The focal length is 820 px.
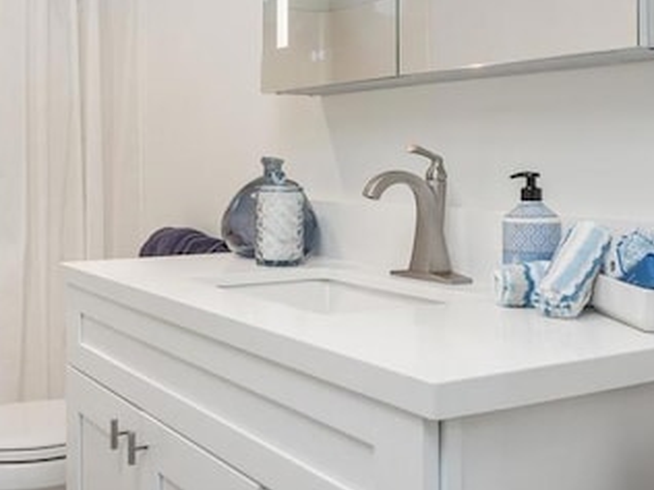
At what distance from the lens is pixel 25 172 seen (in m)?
2.40

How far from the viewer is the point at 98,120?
8.27ft

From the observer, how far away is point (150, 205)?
8.82ft

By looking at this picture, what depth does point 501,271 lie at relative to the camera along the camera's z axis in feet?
4.12

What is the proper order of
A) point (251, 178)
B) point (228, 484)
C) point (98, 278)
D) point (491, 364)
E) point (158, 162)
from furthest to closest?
point (158, 162), point (251, 178), point (98, 278), point (228, 484), point (491, 364)

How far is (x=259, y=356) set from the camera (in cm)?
107

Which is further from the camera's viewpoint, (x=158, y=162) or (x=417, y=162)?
(x=158, y=162)

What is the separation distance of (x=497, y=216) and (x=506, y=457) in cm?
68

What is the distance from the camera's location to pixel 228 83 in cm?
228

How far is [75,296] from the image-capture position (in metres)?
1.67

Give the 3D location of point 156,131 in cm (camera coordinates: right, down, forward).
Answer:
(-56, -37, 265)

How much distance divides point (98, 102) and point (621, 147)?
5.58 ft

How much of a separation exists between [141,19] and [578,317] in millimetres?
1951

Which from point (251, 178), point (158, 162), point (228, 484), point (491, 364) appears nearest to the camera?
point (491, 364)

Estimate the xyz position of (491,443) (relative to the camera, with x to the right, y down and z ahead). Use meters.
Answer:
(0.16, 0.20, 0.86)

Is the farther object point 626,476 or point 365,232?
point 365,232

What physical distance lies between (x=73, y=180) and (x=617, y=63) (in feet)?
5.61

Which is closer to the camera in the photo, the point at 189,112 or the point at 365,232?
the point at 365,232

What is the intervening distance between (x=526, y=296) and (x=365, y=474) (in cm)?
45

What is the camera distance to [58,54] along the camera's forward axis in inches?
96.3

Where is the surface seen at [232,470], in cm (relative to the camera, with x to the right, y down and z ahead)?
(-13, 31, 115)

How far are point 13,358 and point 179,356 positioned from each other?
4.41ft

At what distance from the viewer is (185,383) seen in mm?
1275
